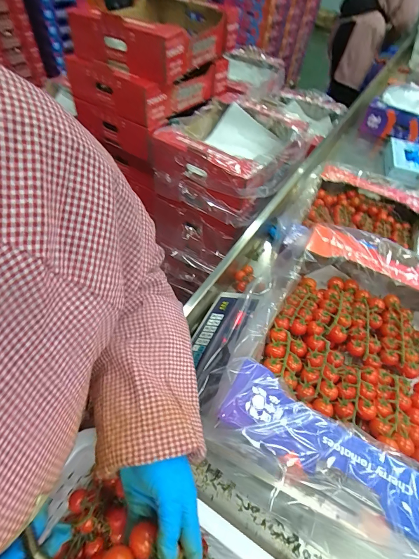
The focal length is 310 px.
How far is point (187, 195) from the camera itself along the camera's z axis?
2.876 ft

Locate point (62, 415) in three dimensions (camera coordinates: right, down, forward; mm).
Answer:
(-109, 100, 230)

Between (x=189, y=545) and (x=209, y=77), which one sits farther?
(x=209, y=77)

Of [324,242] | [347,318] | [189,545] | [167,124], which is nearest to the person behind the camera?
[189,545]

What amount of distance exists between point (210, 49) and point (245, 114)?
0.205 metres

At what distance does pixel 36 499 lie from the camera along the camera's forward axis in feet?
0.716

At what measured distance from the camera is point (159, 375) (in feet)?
1.016

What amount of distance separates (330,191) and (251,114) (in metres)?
0.388

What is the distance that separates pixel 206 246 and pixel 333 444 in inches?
29.71

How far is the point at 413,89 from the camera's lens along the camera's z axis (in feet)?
4.674

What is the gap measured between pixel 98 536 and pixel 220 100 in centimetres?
113.9

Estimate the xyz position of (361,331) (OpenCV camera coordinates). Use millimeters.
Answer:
(237, 81, 485)

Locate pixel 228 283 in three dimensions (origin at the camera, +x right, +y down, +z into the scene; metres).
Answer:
(0.046, 0.008, 0.750)

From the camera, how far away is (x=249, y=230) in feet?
2.522

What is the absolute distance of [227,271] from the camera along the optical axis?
0.739 m

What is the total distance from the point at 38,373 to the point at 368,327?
0.461 metres

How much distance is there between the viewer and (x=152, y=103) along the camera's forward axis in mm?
798

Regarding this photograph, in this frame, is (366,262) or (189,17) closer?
(366,262)

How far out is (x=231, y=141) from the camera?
108.1 centimetres

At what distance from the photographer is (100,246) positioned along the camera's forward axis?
0.231m

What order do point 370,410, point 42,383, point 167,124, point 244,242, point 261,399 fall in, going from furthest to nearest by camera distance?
point 167,124 > point 244,242 > point 370,410 > point 261,399 > point 42,383

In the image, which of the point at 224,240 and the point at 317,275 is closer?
the point at 317,275
